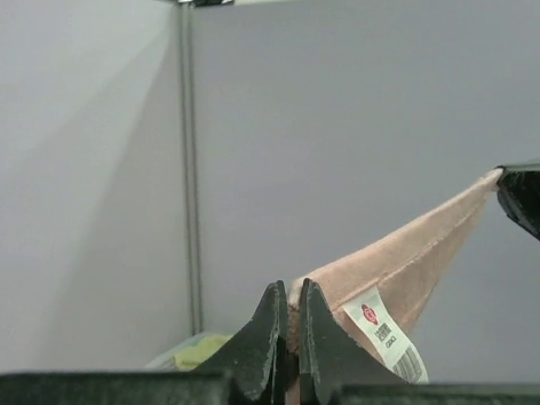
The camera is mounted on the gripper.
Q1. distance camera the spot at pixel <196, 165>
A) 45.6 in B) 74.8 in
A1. A) 45.6 in

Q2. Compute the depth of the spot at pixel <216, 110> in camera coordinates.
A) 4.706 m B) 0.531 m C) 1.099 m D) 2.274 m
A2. C) 1.099 m

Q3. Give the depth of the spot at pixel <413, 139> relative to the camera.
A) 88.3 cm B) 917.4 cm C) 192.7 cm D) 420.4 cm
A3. A) 88.3 cm

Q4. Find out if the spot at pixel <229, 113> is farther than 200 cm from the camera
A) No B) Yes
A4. A) No

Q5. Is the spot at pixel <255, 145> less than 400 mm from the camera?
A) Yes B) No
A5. B) No

